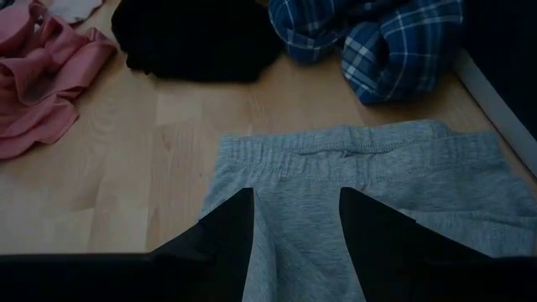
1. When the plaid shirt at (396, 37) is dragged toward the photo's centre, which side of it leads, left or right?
left
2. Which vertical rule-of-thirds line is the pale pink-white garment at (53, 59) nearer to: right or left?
left
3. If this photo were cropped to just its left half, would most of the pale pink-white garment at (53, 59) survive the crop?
yes
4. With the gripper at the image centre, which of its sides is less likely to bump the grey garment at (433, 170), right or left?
left
